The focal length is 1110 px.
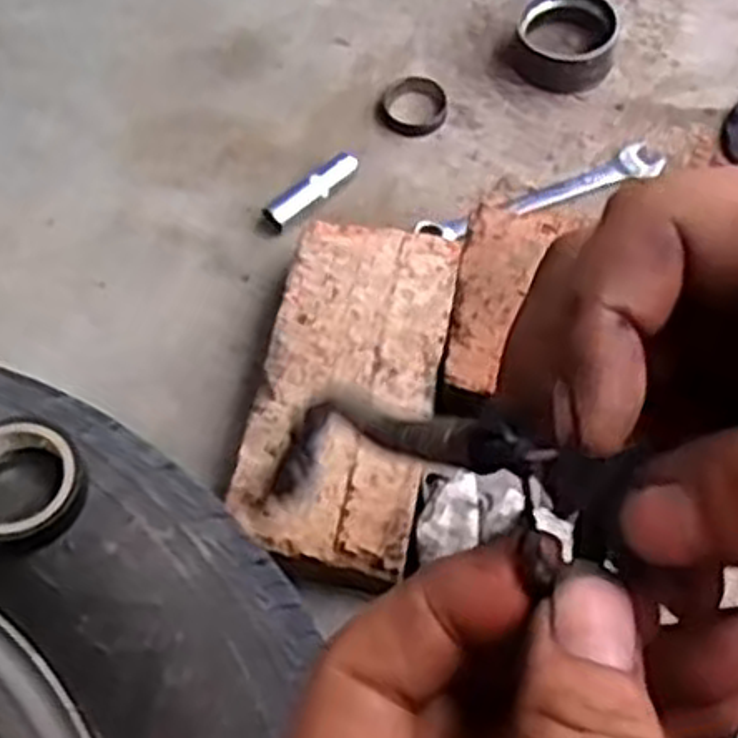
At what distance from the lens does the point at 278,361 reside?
690mm

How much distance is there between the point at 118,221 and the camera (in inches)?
31.45

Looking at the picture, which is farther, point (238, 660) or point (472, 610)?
point (238, 660)

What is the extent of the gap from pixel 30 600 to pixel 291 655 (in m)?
0.117

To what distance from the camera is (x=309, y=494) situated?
0.653m

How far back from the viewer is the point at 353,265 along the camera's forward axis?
71.7 cm

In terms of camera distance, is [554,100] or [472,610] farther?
[554,100]

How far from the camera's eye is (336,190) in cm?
79.3

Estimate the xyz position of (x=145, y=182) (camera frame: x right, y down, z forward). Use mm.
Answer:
(-167, -140, 816)

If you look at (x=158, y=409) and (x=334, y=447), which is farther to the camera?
(x=158, y=409)

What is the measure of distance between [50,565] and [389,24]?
540 mm

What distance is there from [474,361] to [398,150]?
0.676ft

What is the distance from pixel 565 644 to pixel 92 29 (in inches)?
31.47

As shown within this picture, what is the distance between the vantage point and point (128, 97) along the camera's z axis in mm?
849

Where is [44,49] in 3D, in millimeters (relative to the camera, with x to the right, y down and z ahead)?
(-264, -260, 876)

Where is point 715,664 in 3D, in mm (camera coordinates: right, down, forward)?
(64, 54, 210)

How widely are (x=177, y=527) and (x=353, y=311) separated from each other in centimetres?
24.3

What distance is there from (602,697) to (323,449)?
1.571ft

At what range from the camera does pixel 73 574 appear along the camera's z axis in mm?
479

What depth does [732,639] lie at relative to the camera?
8.21 inches

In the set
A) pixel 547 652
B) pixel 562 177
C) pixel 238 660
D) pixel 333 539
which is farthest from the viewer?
pixel 562 177

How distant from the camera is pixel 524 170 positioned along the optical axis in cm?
81.6

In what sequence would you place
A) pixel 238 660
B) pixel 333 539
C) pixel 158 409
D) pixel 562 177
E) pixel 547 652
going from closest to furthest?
pixel 547 652
pixel 238 660
pixel 333 539
pixel 158 409
pixel 562 177
